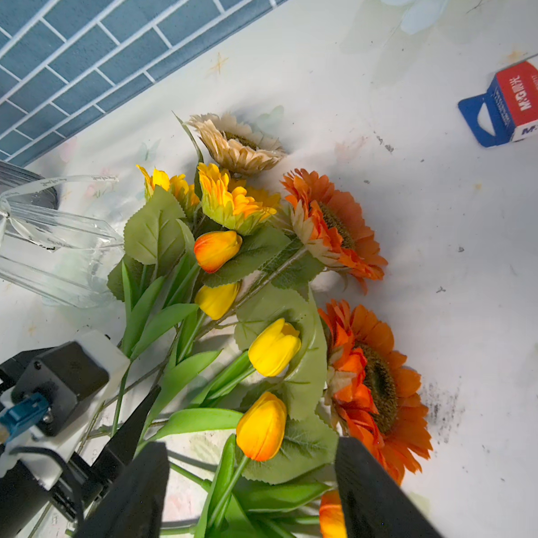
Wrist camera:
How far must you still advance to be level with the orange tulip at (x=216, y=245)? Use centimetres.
19.2 cm
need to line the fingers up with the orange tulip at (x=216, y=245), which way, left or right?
left
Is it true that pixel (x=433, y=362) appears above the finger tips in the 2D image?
yes
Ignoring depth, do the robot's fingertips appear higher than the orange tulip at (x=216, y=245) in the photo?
no
